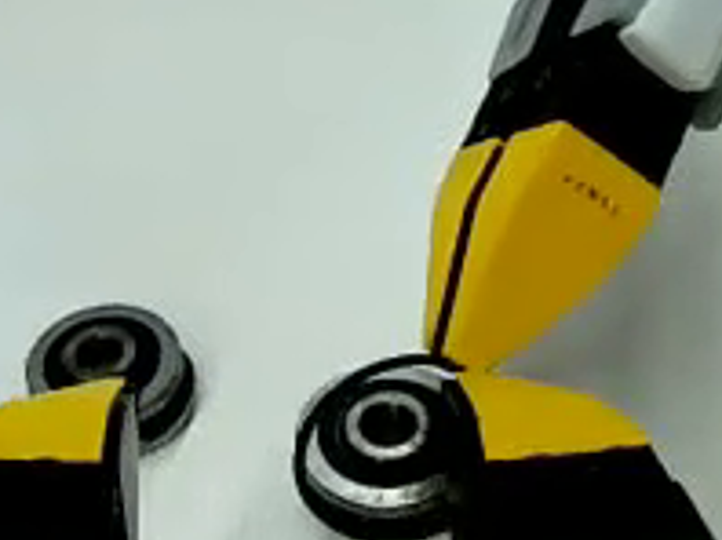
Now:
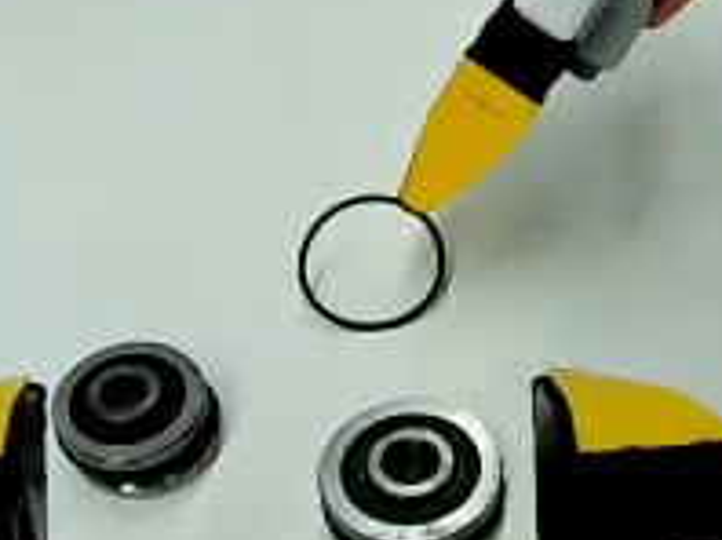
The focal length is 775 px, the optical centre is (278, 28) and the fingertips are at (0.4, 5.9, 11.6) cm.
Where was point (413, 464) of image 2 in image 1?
[391, 428]
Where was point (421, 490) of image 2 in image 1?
[399, 453]
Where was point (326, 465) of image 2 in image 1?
[303, 428]
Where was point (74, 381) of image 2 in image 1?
[50, 341]
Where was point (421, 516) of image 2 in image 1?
[399, 479]
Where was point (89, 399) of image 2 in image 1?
[63, 359]
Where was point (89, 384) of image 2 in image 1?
[64, 345]
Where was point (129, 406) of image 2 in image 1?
[104, 367]
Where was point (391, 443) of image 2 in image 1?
[369, 406]
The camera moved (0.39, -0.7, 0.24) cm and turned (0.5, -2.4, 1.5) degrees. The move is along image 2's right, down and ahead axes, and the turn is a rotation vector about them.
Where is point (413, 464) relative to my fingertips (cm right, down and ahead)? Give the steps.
Match in image 1: (391, 428)
Lens distortion: too large to triangulate
Estimated depth ≈ 15.1 cm
Right of the camera ≈ 3.0 cm
Down from the camera ≈ 9.7 cm
From the fingertips = (right, down, depth) − fingertips = (3.0, 9.7, 15.1) − (0.4, 5.9, 11.6) = (2.6, 3.8, 3.5) cm
Would the fingertips close on that exact spot? no
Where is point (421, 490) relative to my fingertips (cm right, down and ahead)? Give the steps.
Match in image 1: (399, 453)
Lens distortion: too large to triangulate
Estimated depth ≈ 14.3 cm
Right of the camera ≈ 3.1 cm
Down from the camera ≈ 9.9 cm
From the fingertips = (right, down, depth) − fingertips = (3.1, 9.9, 14.3) − (0.4, 5.9, 11.6) = (2.7, 4.0, 2.7) cm
Would the fingertips close on that exact spot? no
